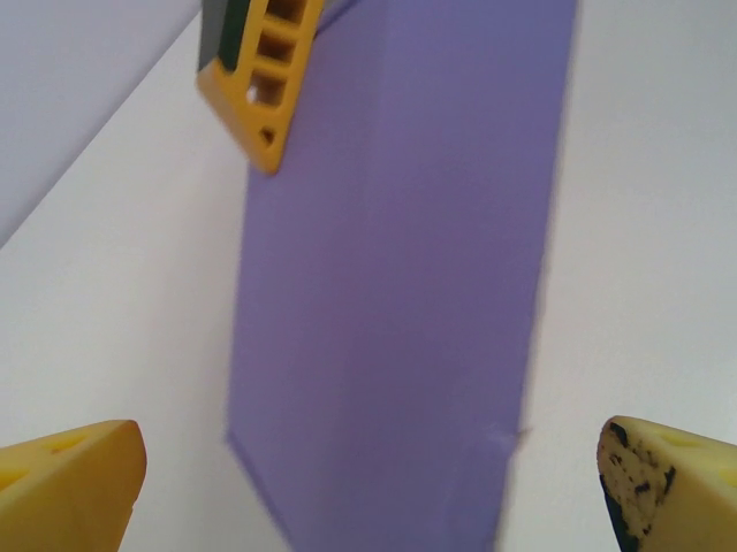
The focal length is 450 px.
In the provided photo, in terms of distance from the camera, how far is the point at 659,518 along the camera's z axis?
0.08 m

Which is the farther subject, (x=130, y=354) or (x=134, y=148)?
(x=134, y=148)

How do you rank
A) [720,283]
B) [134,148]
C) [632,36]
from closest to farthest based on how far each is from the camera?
[720,283] < [632,36] < [134,148]

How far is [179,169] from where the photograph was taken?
1.501 ft

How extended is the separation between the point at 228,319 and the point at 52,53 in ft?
1.27

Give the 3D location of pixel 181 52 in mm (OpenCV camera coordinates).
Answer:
(-241, -295, 590)

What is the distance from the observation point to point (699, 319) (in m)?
0.26

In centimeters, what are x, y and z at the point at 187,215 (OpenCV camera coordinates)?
(-16.5, -5.6, 41.8)

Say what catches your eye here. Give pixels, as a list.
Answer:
- box (403, 288)

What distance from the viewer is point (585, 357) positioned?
10.30 inches

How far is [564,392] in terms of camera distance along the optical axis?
0.25 m

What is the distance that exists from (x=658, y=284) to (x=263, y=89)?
10.17 inches

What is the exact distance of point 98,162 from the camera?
50.3 centimetres

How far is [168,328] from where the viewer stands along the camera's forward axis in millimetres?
354

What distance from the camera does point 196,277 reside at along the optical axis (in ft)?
1.23

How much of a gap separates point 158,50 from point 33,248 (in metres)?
0.31

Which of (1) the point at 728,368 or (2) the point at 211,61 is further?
(1) the point at 728,368

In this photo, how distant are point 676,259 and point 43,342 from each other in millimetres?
484
